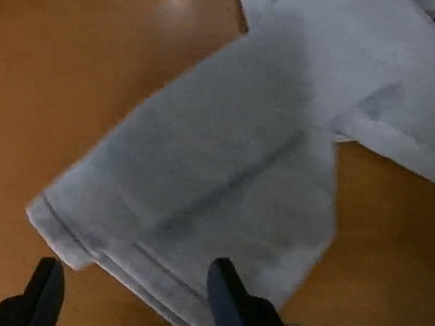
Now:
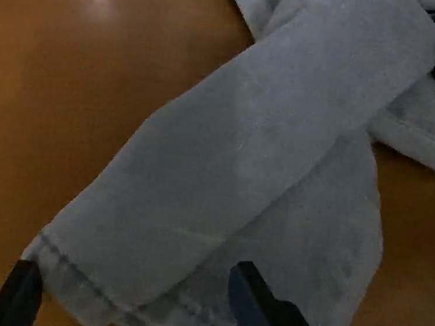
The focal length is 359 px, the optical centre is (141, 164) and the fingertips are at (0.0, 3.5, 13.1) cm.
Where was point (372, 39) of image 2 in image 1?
[347, 44]
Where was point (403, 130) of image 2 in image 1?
[376, 131]
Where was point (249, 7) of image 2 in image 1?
[253, 16]
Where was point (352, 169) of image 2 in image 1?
[311, 161]
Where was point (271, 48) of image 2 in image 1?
[244, 48]
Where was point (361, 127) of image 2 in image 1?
[325, 123]
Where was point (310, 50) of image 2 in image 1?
[279, 50]
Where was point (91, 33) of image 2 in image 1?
[128, 35]
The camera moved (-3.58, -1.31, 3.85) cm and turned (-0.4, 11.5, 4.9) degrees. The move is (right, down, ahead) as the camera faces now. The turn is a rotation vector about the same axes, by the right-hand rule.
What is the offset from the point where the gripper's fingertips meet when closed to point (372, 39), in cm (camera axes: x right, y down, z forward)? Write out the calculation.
In image 1: (347, 44)
Lens distortion: too large to triangulate
Depth by eye ~ 13.6 cm
Right of the camera ~ 10.9 cm
Down from the camera ~ -5.9 cm
From the fingertips = (right, down, depth) - fingertips = (10.9, -5.9, 13.6) - (0.0, 3.5, 13.1) = (10.9, -9.4, 0.5) cm
Between the fingers? no
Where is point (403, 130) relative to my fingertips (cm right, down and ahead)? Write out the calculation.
In image 1: (376, 131)
Lens distortion: too large to triangulate
Depth by eye ~ 14.8 cm
Right of the camera ~ 13.5 cm
Down from the camera ~ -1.7 cm
From the fingertips = (right, down, depth) - fingertips = (13.5, -1.7, 14.8) - (0.0, 3.5, 13.1) = (13.5, -5.2, 1.7) cm
Between the fingers? no
